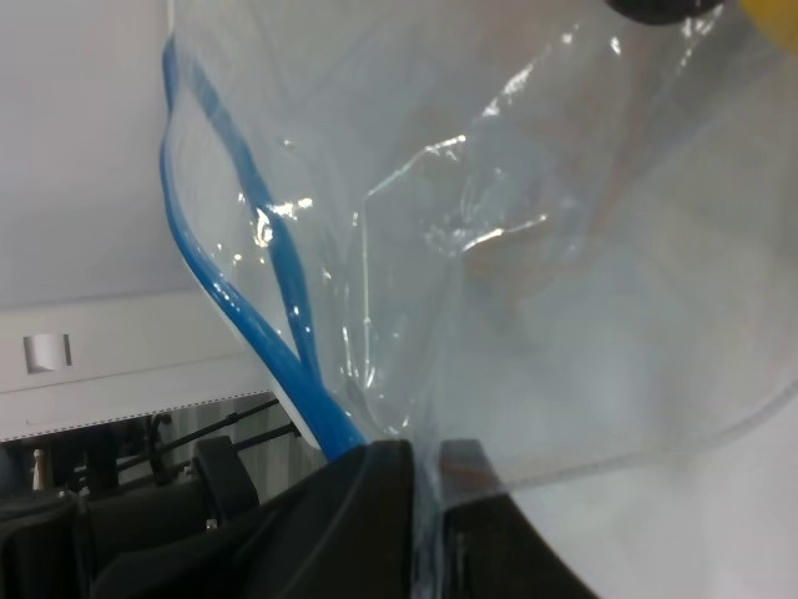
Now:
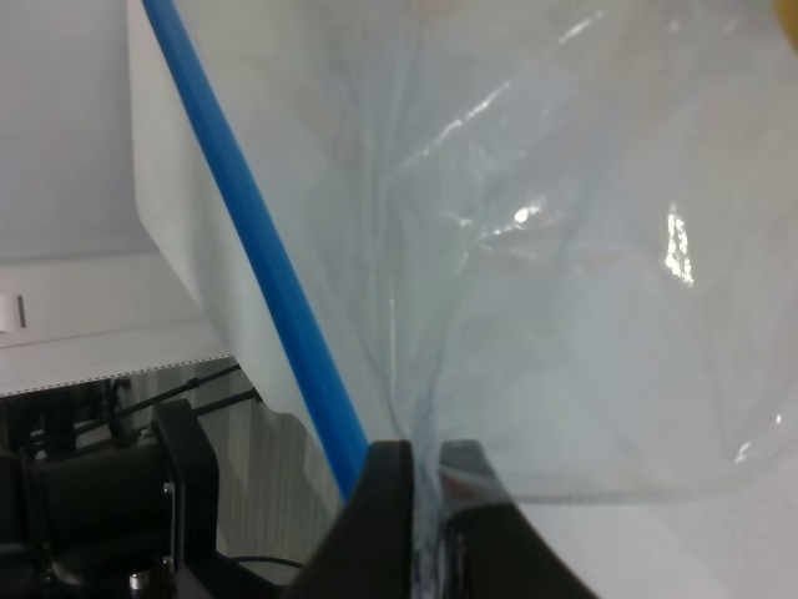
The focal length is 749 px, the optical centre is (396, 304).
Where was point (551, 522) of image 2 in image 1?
[591, 557]
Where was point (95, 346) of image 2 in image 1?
[137, 383]
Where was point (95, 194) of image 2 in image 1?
[137, 235]
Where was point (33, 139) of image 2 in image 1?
[78, 184]
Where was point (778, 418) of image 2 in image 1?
out of view
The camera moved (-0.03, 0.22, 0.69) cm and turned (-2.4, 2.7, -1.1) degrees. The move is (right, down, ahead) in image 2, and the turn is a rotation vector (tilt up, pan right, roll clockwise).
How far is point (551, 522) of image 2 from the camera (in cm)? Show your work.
Same point in image 1: (591, 557)
Lens distortion: small
Without the rotation = (591, 557) rotated by (2.4, -2.7, 1.1) degrees = (547, 523)
Shift in x = 547 - 551 = -4 px, too small to triangulate
Estimated depth ≈ 29.8 cm
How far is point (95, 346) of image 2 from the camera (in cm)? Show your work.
Same point in image 1: (137, 383)
Lens distortion: small
Without the rotation = (137, 383) rotated by (2.4, -2.7, 1.1) degrees = (97, 347)
Shift in x = 97 - 95 = 2 px, too small to triangulate
Estimated depth ≈ 121.3 cm
